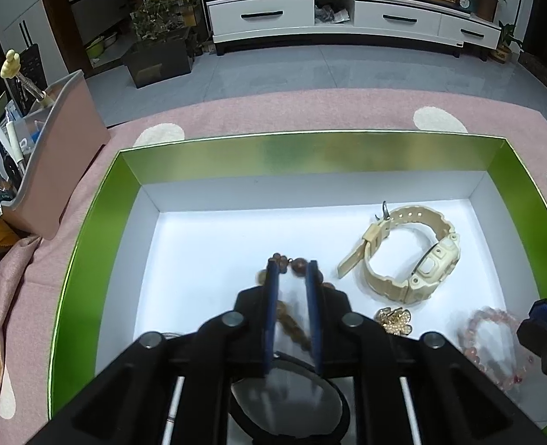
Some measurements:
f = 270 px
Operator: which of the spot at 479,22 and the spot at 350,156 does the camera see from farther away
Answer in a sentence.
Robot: From the camera's viewpoint, the farther of the spot at 479,22 and the spot at 350,156 is the spot at 479,22.
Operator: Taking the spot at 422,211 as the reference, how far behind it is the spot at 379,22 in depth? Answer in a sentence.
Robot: Relative to the camera, the spot at 379,22 is deeper than the spot at 422,211 by 1.00 m.
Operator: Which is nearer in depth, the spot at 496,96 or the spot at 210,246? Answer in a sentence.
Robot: In this photo, of the spot at 496,96 and the spot at 210,246, the one closer to the camera is the spot at 210,246.
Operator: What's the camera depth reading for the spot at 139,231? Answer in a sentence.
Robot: From the lens, the spot at 139,231 is about 0.18 m away.
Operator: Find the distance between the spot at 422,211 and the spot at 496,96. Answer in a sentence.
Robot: A straight line from the spot at 422,211 to the spot at 496,96 would be 1.67 m long.
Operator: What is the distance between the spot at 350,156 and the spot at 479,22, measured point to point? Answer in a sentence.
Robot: The straight-line distance between the spot at 350,156 and the spot at 479,22 is 2.06 m.
